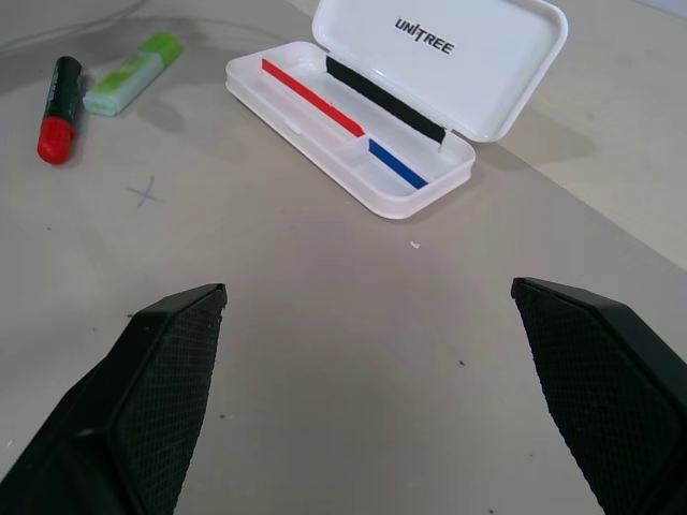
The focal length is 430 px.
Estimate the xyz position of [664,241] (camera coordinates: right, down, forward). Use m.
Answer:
(0.204, -0.010, 0.259)

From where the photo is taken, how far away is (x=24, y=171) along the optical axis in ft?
0.865

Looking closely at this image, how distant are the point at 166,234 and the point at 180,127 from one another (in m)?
0.107

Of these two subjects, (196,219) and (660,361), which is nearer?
(660,361)

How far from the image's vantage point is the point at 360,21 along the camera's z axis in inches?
12.68

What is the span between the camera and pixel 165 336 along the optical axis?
6.9 centimetres

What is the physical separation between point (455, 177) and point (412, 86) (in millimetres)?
88

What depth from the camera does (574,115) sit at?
0.357 metres

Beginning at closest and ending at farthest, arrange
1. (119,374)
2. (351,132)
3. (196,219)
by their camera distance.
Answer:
(119,374) < (196,219) < (351,132)

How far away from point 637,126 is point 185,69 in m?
0.386

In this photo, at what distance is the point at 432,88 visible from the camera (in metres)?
0.297

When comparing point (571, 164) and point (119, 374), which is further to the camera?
point (571, 164)

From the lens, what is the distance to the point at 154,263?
0.220 metres

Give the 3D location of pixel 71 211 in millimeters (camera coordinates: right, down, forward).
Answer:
(-155, -27, 242)

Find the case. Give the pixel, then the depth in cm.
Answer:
[376,162], 28.4 cm

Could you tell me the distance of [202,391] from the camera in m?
0.086

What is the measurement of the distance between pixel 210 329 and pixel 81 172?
23.1 cm

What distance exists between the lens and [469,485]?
14.6 cm
